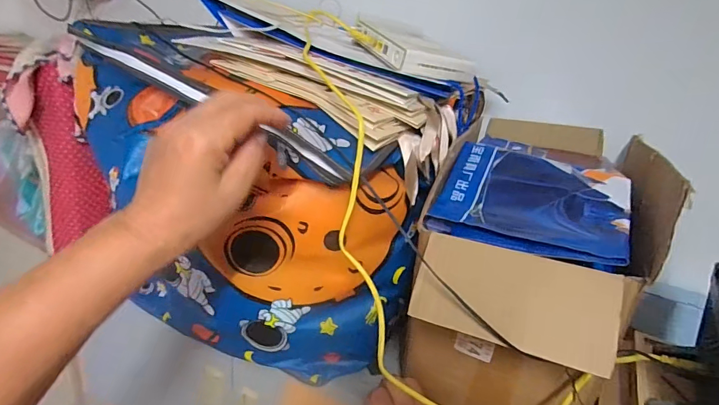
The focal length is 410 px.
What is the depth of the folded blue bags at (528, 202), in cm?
45.3
